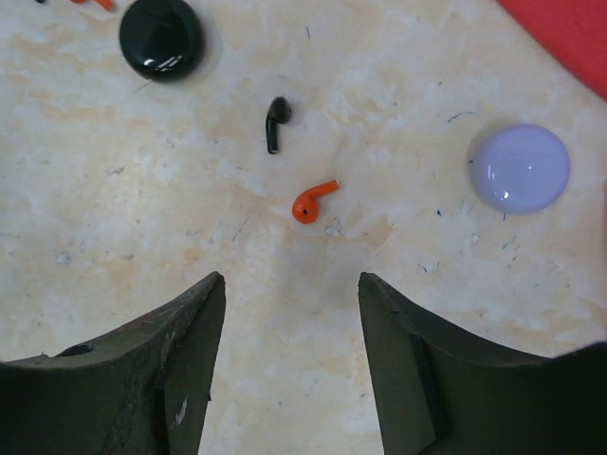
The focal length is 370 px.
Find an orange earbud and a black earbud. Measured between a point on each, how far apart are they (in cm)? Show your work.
Orange earbud: at (306, 209), depth ≈ 21.1 cm
Black earbud: at (279, 114), depth ≈ 21.1 cm
Gap across the image ≈ 5.6 cm
Depth gap = 21.1 - 21.1 = 0.0 cm
Straight-line distance = sqrt(gap across the image^2 + depth gap^2) = sqrt(5.6^2 + 0.0^2) = 5.6 cm
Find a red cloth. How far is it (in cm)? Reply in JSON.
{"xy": [570, 27], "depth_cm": 20.5}
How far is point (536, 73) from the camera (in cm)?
21.3
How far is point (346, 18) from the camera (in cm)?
21.9
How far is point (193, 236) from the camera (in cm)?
22.8
